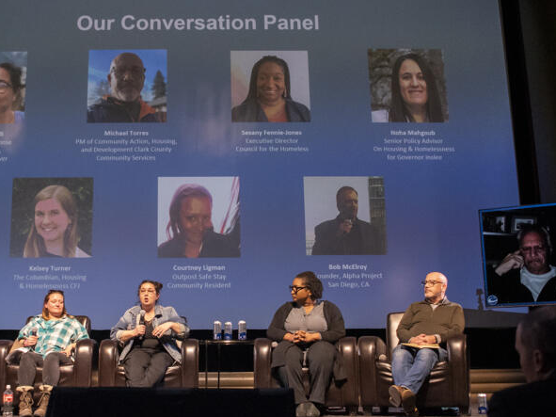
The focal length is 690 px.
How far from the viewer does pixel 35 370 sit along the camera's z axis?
4695mm

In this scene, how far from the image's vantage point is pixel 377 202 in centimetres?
584

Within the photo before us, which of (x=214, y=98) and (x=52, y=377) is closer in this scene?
(x=52, y=377)

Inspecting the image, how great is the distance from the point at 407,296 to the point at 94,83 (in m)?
3.20

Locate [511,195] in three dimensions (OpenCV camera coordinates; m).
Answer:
(1.96, -0.11, 5.98)

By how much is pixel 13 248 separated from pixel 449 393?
358 cm

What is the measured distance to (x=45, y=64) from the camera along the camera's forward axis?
5897 mm

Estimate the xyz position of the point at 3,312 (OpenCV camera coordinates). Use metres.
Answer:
(-2.25, 0.85, 5.47)

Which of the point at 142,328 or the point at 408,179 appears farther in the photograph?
the point at 408,179

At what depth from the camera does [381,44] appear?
6140 millimetres

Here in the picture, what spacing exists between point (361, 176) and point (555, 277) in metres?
2.07

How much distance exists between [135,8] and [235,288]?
262 cm

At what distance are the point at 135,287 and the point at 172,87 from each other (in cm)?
175

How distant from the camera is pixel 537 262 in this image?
4.23m

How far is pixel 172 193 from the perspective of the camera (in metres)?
5.73

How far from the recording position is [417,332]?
490cm

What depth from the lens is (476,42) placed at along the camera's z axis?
245 inches

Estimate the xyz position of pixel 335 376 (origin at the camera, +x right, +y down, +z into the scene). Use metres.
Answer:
(0.40, 1.17, 4.76)

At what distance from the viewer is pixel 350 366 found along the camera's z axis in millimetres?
4745

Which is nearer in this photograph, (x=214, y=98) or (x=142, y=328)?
(x=142, y=328)

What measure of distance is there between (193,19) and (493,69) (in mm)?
2637
